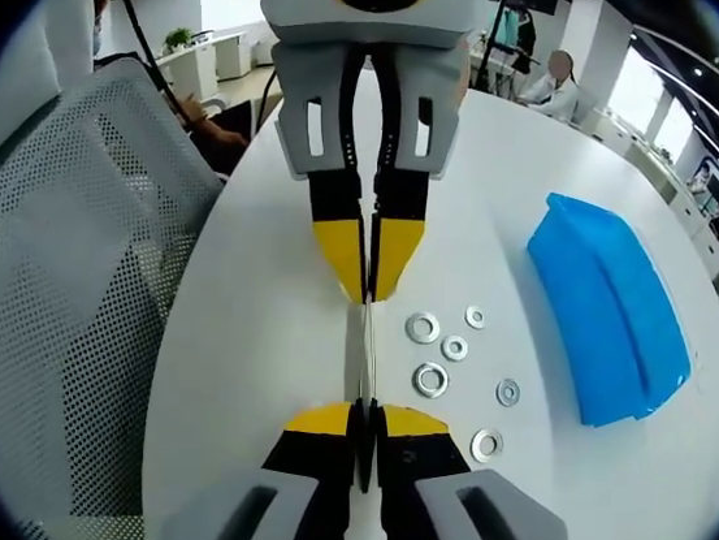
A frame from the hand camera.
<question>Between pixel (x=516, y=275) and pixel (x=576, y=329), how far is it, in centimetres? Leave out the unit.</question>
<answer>6.2</answer>
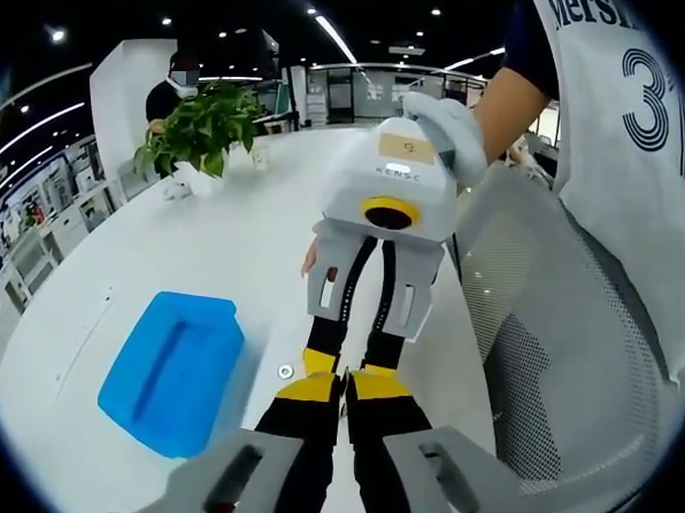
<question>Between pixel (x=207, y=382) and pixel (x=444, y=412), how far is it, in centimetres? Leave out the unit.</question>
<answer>21.2</answer>
